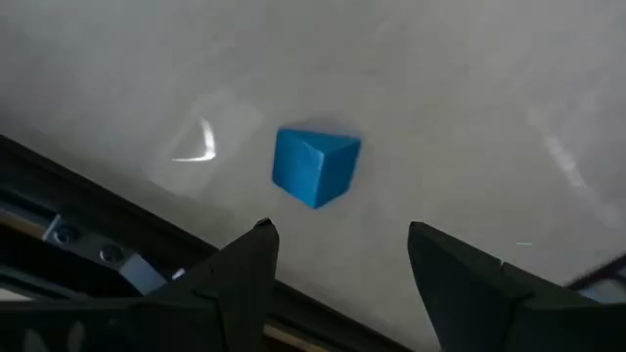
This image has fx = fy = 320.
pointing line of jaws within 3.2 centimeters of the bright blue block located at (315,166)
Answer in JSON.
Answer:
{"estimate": true}
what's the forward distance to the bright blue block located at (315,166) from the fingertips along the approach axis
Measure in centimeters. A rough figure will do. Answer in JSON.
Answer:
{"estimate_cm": 5}
